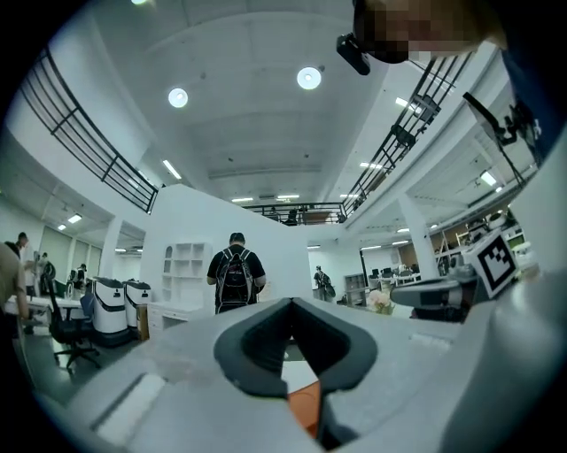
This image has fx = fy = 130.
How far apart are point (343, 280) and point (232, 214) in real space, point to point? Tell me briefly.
4.66 meters or so.

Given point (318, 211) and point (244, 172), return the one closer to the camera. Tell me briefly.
point (318, 211)

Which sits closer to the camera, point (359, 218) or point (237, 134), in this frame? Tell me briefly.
Point (359, 218).

